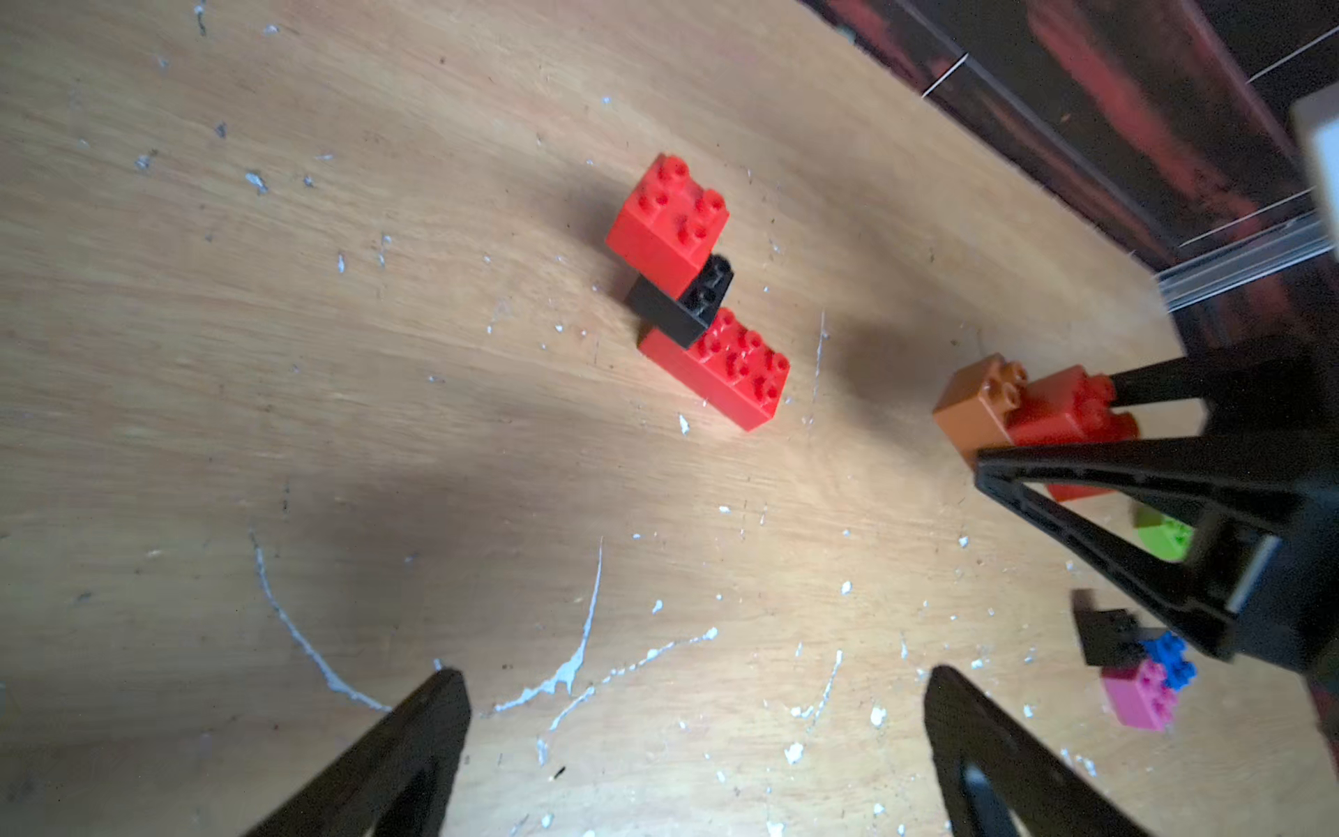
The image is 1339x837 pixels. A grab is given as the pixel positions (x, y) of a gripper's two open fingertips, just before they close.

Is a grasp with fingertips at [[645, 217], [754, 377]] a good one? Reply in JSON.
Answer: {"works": false, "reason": "finger_hits_object"}

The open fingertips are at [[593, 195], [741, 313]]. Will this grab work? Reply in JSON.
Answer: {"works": true}

